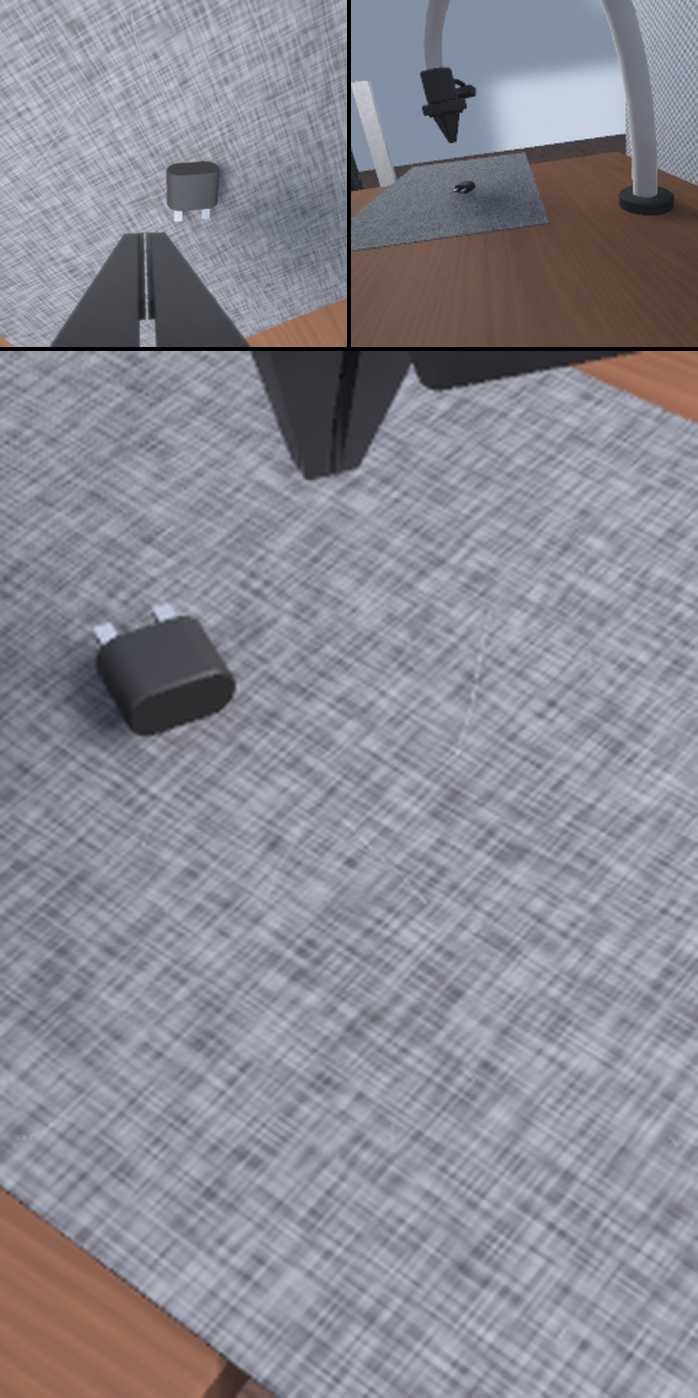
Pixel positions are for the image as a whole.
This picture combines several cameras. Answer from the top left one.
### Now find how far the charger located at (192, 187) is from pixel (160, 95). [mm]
69 mm.

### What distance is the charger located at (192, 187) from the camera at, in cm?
23.9 cm.

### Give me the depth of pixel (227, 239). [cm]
29.8 cm.

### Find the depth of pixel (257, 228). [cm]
29.7 cm.

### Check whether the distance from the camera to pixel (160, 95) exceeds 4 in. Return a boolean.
True

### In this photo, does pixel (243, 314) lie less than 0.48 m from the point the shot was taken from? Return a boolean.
True

